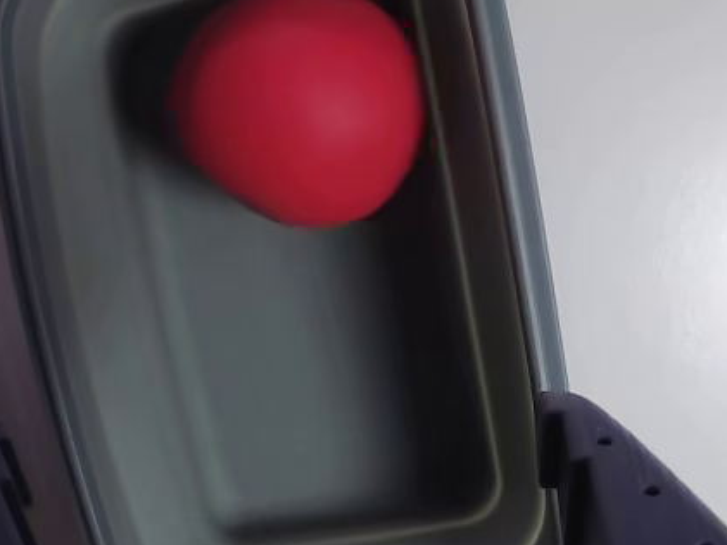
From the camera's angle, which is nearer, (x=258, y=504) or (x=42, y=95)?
(x=42, y=95)

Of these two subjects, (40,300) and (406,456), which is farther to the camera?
(406,456)

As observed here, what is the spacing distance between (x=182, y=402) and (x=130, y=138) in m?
0.08

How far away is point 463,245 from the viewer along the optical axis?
245 millimetres

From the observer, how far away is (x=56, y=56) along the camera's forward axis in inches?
8.55

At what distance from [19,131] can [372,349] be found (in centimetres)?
12.0

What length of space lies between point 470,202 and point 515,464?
0.07 meters

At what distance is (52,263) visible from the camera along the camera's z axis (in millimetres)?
210

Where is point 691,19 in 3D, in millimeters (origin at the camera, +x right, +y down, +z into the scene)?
(98, -77, 267)

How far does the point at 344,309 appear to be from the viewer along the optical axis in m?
0.27

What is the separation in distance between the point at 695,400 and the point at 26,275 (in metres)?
0.19

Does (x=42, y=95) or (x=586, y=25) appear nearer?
(x=42, y=95)

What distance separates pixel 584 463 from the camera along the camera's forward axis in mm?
118

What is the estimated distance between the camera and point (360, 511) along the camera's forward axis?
0.27m

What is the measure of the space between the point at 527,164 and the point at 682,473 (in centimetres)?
12.8

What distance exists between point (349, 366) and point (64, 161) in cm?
10.0

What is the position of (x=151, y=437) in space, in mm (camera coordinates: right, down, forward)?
(-59, 45, 250)

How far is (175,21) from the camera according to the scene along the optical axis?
24.9cm

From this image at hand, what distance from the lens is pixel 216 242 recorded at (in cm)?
27.1

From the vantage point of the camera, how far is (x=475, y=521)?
0.824ft

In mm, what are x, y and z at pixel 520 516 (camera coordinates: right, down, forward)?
(41, 65, 242)
